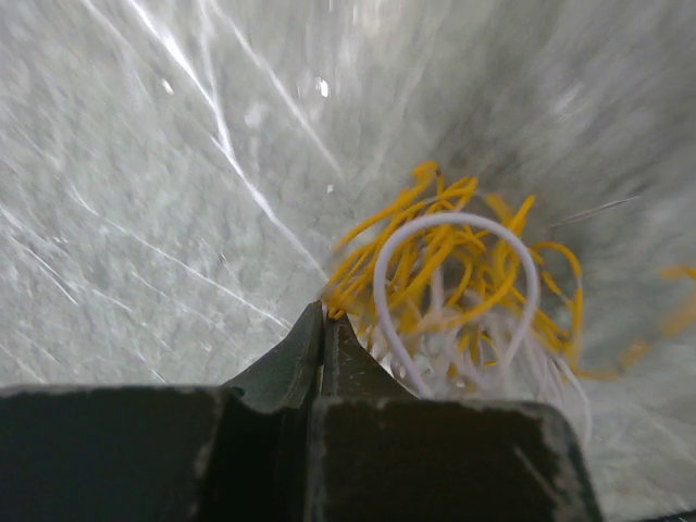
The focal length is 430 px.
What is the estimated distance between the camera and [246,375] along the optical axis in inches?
3.38

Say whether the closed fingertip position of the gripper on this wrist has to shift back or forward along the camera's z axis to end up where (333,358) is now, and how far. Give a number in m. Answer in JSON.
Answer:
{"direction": "back", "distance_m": 0.054}

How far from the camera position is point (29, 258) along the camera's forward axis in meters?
0.199

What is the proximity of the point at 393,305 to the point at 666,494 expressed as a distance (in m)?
0.136

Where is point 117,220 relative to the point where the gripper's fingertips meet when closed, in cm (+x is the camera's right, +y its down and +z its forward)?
(-8.4, -3.5, 1.8)

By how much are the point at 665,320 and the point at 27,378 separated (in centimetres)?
34.3

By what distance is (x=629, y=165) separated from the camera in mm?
103

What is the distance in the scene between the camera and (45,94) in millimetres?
143

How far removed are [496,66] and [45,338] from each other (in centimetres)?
26.4

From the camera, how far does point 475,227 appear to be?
12.0 cm

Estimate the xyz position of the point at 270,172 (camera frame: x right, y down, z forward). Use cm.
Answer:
(-2.4, -2.9, 13.4)

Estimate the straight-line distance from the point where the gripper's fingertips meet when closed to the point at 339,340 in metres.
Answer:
0.043

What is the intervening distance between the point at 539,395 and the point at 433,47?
115 mm

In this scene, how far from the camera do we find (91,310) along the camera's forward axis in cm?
20.8

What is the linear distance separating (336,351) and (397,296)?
0.135 ft

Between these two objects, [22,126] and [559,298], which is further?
[22,126]

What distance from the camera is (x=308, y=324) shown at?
0.392ft

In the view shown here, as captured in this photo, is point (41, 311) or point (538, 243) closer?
point (538, 243)

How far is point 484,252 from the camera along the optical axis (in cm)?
12.4

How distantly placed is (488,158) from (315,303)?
7.1 cm

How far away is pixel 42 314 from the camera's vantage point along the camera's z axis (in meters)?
0.224

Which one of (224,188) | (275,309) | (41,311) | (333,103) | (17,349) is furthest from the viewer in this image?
(17,349)

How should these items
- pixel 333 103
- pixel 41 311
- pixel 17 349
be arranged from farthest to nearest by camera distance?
pixel 17 349, pixel 41 311, pixel 333 103

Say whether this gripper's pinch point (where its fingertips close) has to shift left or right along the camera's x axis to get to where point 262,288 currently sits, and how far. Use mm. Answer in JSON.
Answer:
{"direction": "left", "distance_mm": 26}

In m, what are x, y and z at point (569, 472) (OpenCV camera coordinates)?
(0.016, 0.015, 0.030)

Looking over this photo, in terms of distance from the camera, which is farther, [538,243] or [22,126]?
[22,126]

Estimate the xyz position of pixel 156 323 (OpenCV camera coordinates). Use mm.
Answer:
(-89, 28, 198)
